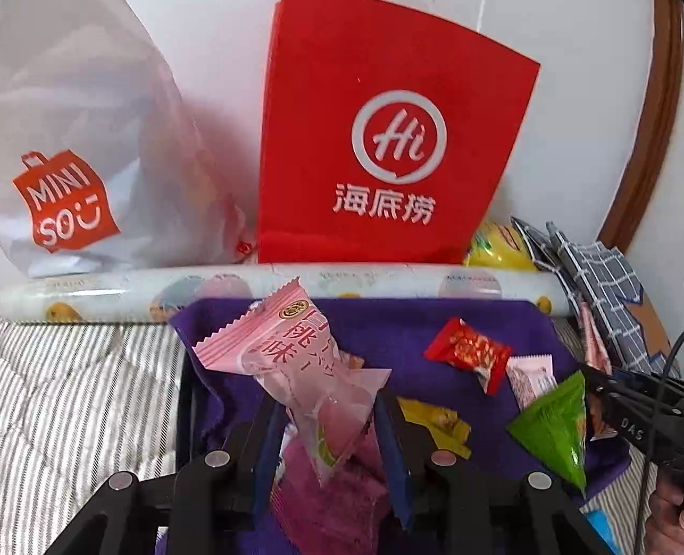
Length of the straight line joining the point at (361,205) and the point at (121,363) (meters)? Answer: Looks like 0.244 meters.
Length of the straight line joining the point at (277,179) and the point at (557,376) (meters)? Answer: Looks like 0.312 meters.
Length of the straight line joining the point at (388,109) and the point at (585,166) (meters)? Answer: Looks like 0.458 meters.
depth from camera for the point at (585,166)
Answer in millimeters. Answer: Roughly 447 millimeters from the viewpoint.
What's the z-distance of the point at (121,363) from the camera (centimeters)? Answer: The point at (121,363) sits about 20.5 centimeters away.
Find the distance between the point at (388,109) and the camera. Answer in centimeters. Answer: I'd estimate 24.0 centimeters.
